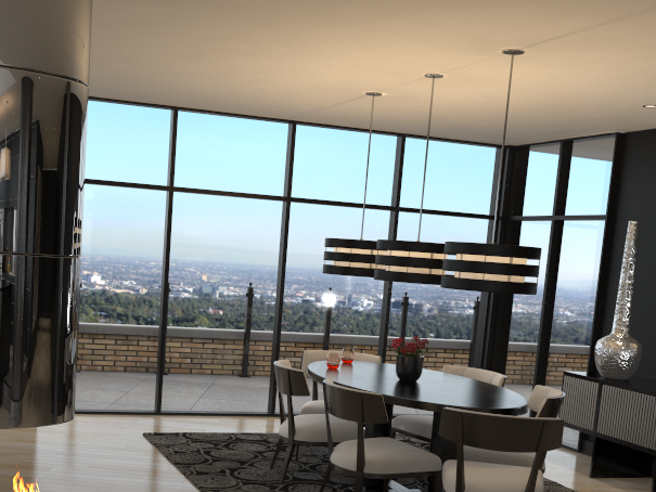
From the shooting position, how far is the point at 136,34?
5720 millimetres

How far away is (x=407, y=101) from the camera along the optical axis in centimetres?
750

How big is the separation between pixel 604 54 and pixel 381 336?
14.4ft

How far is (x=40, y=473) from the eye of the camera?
604cm

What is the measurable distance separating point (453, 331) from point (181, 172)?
10.3 feet

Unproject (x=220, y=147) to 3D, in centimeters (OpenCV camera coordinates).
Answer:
(-97, -87, 875)

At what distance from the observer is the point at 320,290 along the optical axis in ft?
30.0

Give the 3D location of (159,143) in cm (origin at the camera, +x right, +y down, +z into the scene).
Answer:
(-148, -89, 854)

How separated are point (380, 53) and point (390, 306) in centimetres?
395

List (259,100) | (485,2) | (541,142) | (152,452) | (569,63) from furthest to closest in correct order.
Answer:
(541,142) > (259,100) > (152,452) > (569,63) > (485,2)

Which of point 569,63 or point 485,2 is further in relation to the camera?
point 569,63

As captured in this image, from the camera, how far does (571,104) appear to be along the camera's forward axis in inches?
283

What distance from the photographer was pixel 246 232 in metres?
8.85

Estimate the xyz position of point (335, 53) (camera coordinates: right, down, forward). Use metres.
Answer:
(0.04, -1.12, 5.93)

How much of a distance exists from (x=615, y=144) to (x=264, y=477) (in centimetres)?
419

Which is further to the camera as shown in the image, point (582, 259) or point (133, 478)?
point (582, 259)

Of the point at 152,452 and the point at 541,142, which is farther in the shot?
the point at 541,142

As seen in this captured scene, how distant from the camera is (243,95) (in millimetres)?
7729

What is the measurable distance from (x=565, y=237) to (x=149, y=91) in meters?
3.92

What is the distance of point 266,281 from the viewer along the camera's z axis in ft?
29.3

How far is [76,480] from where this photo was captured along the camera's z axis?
5925 millimetres

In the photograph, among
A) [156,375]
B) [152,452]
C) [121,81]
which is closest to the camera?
[152,452]

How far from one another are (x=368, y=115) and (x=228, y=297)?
6.67 ft
